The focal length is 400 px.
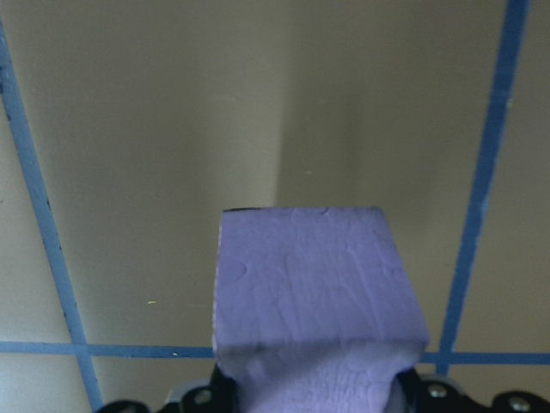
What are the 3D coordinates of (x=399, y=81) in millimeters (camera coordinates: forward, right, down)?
(187, 57, -59)

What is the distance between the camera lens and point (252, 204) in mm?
217

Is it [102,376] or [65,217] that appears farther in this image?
[102,376]

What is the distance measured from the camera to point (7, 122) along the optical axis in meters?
0.202

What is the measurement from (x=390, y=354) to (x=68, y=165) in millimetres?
185

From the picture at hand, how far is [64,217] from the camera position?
8.84 inches

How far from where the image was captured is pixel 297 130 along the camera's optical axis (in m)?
0.198

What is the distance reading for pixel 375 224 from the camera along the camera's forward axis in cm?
14.2

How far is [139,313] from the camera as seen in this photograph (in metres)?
0.252

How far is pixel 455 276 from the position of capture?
0.231 metres

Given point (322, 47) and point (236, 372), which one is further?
point (322, 47)

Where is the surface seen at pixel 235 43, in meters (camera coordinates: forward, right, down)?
(0.183, -0.020, -0.075)

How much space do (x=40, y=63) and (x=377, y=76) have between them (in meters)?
0.160

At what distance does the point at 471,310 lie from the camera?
0.241 meters

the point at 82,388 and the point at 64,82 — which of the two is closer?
the point at 64,82

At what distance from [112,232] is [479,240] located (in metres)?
0.207

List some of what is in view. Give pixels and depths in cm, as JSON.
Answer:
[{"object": "purple block", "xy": [313, 285], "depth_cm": 12.3}]

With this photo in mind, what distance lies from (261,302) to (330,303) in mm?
21
